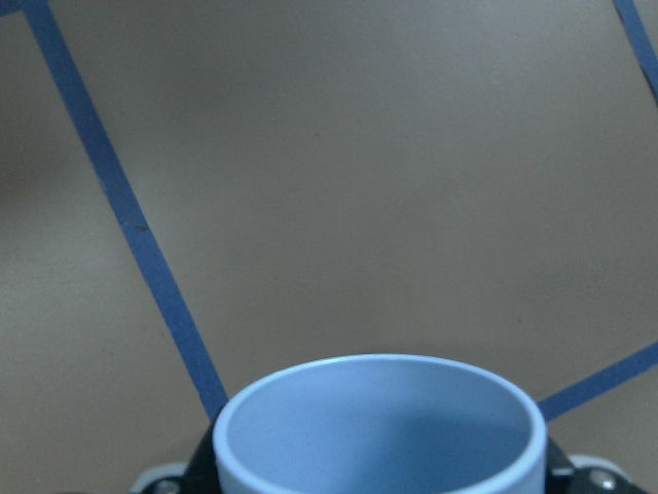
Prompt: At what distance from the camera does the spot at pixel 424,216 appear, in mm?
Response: About 202 mm.

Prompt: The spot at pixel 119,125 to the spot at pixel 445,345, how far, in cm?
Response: Looks like 16.1 cm.

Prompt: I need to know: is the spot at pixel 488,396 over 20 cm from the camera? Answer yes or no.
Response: no

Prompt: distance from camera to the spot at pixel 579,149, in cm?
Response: It's about 21.1 cm away.

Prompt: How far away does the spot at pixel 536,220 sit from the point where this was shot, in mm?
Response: Roughly 208 mm.

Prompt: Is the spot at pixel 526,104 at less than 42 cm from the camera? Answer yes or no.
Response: yes

